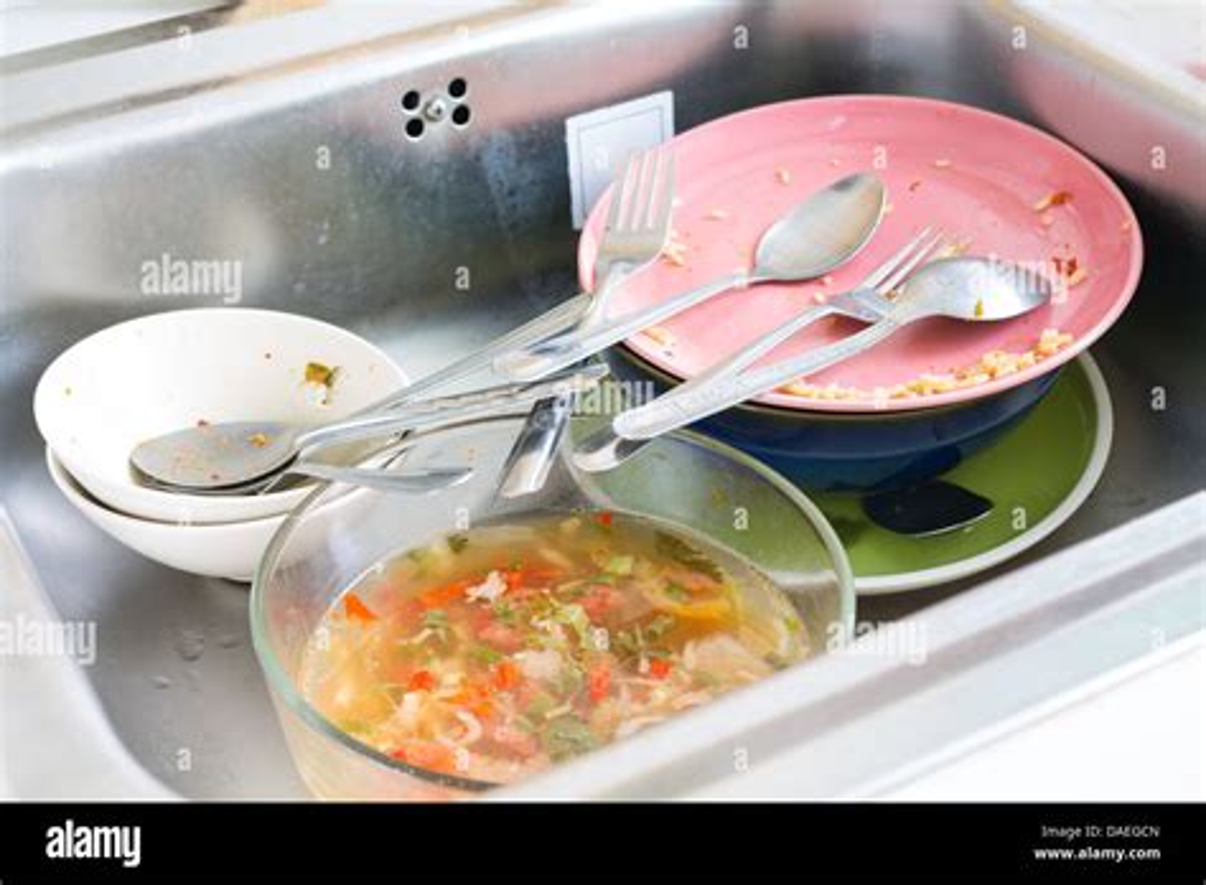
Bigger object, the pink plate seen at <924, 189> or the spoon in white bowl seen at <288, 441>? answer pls the pink plate
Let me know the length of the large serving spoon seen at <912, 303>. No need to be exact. 19 cm
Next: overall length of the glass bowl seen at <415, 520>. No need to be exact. 19 cm
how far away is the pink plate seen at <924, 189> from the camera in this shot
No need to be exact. 115 cm
